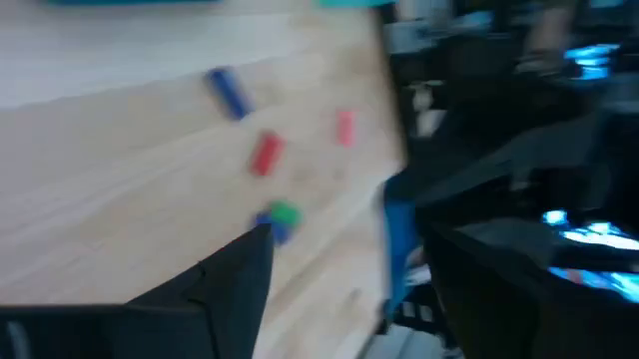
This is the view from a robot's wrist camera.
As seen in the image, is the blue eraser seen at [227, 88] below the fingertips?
no
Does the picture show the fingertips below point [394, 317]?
no
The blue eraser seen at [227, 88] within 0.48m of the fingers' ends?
yes
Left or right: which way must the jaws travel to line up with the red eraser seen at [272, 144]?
left
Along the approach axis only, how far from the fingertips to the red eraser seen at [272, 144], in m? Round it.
0.24m
